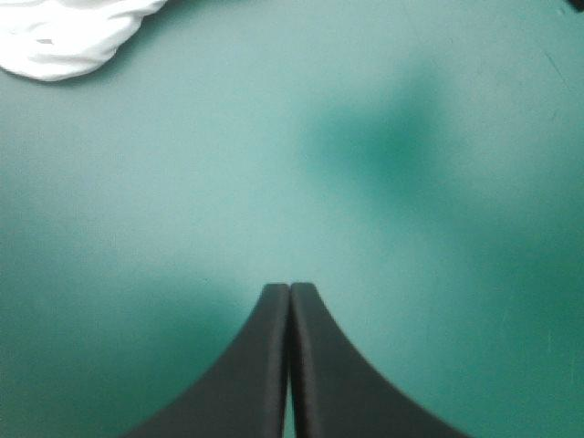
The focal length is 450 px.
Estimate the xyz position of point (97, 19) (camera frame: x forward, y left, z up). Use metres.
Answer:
(0.204, 0.086, 0.079)

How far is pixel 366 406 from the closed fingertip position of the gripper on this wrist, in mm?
55

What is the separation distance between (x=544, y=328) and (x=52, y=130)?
0.804 ft

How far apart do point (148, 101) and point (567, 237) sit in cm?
21.7

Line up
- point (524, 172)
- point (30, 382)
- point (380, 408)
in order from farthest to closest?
1. point (524, 172)
2. point (30, 382)
3. point (380, 408)

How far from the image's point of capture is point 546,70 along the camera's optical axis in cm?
25.3

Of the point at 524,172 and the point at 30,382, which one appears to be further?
the point at 524,172

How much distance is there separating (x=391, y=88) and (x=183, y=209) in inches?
4.63

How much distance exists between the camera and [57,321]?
181 mm

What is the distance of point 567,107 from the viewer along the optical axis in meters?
0.25

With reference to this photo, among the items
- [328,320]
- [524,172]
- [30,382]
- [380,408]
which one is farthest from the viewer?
[524,172]

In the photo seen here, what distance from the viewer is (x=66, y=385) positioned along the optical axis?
0.18 m

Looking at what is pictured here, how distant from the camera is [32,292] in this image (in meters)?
0.18

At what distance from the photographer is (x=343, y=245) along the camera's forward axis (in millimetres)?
205

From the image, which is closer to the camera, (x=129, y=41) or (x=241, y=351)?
(x=241, y=351)

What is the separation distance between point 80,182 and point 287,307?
13.3cm

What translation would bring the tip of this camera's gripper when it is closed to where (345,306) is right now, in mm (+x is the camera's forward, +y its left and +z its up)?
(80, -24, -17)

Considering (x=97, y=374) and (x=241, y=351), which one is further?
(x=97, y=374)

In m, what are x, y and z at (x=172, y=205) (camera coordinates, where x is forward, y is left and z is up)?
(0.198, 0.051, -0.004)

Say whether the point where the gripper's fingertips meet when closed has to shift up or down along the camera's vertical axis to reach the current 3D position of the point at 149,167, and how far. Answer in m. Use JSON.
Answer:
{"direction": "up", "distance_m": 0.045}

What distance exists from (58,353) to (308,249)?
0.357 ft

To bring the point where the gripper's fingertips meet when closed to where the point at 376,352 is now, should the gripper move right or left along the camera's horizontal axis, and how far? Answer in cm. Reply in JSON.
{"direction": "right", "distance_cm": 3.7}

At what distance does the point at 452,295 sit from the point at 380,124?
0.291 ft

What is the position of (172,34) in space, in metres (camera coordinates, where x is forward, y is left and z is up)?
(0.221, 0.056, 0.079)

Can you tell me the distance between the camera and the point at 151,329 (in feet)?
0.61

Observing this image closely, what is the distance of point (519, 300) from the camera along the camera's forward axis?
219 mm

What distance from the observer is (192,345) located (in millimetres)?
188
